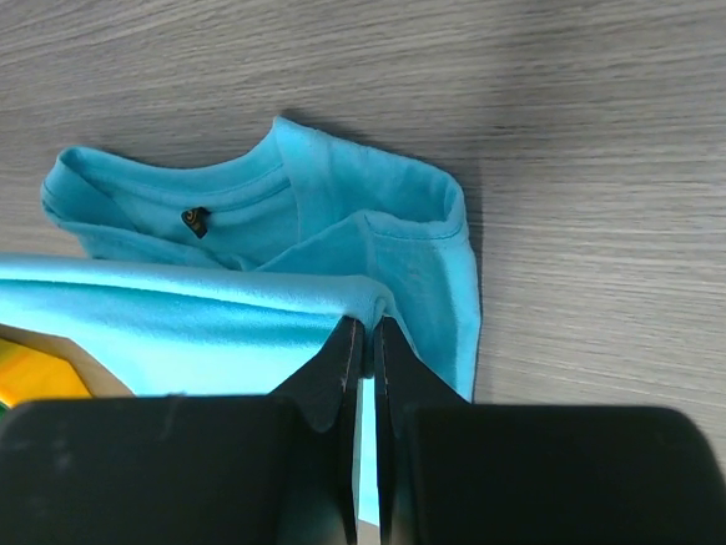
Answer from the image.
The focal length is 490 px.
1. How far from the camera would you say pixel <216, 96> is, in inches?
approximately 8.4 in
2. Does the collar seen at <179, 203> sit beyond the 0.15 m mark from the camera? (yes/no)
yes
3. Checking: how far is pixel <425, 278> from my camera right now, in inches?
approximately 7.6 in
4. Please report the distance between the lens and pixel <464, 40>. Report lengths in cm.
approximately 15.2 cm
